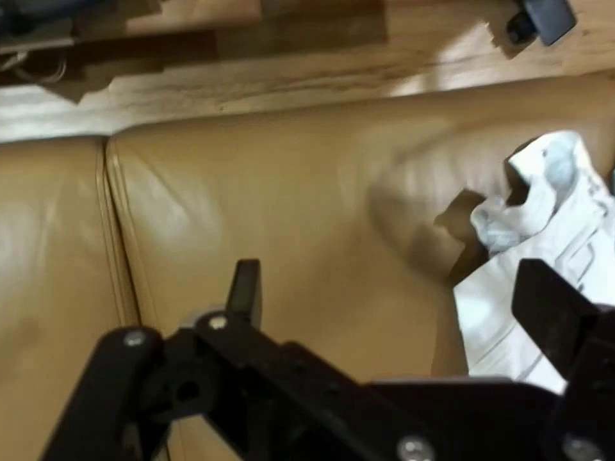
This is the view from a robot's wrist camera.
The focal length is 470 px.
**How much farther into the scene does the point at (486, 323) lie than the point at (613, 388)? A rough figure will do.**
0.38 m

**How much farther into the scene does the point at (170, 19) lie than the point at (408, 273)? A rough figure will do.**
0.22 m

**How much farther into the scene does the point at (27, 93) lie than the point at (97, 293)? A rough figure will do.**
0.37 m

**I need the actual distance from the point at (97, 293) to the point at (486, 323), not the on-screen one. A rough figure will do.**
0.38 m

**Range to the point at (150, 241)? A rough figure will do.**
0.46 m

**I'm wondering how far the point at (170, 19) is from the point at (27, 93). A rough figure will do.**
0.31 m

